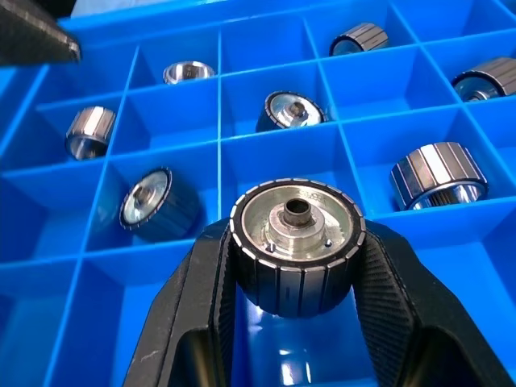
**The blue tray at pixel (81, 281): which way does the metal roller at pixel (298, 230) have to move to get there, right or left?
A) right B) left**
B

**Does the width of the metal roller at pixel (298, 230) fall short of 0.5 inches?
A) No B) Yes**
A

